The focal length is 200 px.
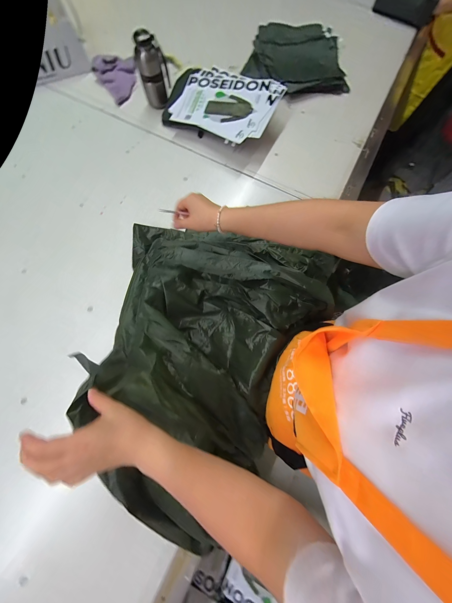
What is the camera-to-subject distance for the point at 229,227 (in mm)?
367

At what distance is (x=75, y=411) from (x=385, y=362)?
399 mm

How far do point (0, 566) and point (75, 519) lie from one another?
0.121 metres

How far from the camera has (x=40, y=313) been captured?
549 millimetres

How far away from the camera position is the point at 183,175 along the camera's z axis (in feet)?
2.161

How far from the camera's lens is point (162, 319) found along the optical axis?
0.468 m

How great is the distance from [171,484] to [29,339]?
52.7 centimetres

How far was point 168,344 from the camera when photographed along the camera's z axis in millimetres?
445

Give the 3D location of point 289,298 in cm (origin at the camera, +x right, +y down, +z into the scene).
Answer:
(15.0, -0.7, 47.9)

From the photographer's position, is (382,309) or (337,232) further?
(337,232)

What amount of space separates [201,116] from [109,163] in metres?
0.335

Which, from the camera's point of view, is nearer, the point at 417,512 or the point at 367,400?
the point at 417,512

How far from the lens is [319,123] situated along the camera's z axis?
0.841m

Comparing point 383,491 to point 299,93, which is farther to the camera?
point 299,93

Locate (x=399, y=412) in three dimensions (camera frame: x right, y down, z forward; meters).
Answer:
(0.141, 0.091, 0.167)

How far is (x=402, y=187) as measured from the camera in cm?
173.4

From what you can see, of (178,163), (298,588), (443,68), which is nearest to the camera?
(298,588)

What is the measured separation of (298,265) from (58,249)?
26.52 inches

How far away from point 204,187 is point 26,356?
2.223ft

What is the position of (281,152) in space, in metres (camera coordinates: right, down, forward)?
(0.183, -0.494, 0.679)

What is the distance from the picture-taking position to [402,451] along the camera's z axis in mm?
152

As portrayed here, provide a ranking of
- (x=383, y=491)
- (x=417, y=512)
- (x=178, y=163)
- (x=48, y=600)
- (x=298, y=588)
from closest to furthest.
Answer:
(x=417, y=512)
(x=383, y=491)
(x=298, y=588)
(x=48, y=600)
(x=178, y=163)

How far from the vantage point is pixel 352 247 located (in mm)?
298
